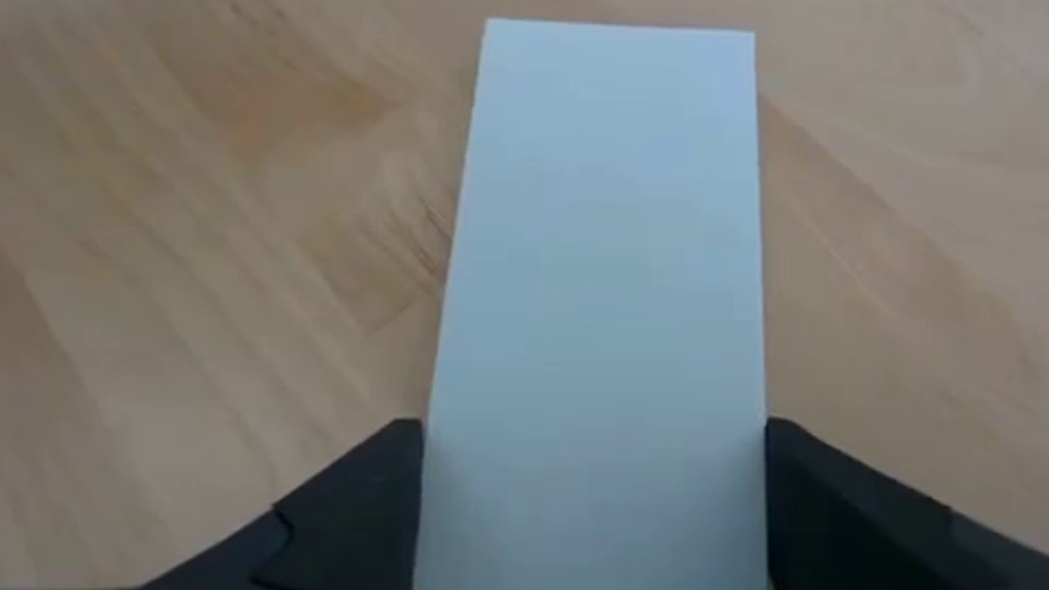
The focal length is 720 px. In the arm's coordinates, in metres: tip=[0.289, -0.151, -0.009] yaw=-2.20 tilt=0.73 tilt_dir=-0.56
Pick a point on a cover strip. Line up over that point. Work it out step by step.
Cover strip: pixel (601, 352)
Going straight down, the gripper lands at: (579, 453)
Error right in the picture ≈ 0.003 m
Error up in the picture ≈ 0.015 m
Picture right, in the arm's axes = (cos(yaw), sin(yaw)) = (cos(-2.20), sin(-2.20)) = (-0.589, -0.808)
Picture up, in the arm's axes = (-sin(yaw), cos(yaw)) = (0.808, -0.589)
Move = error right × picture right + error up × picture up = 0.003 × (-0.589, -0.808) + 0.015 × (0.808, -0.589) = (0.010, -0.011) m
New position = tip + move = (0.289, -0.151) + (0.010, -0.011) = (0.299, -0.162) m
Length of the move = √(0.010² + (-0.011)²) = 0.015 m
Already lined up (within 0.02 m)? 0.015 < 0.02, so yes
